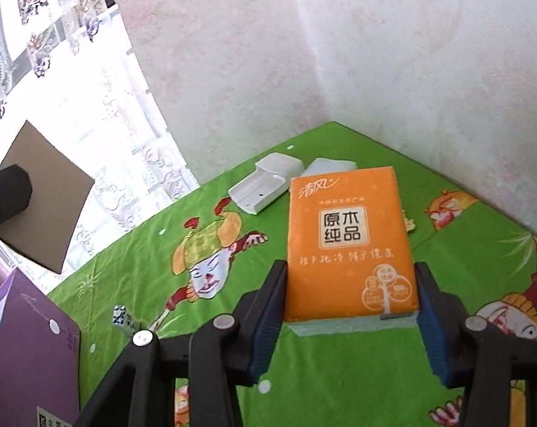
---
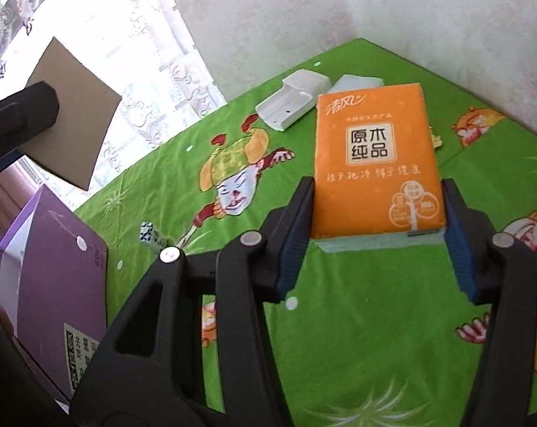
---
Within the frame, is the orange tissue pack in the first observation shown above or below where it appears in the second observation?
below
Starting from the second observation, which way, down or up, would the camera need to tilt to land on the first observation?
up
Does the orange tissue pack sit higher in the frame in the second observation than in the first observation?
yes
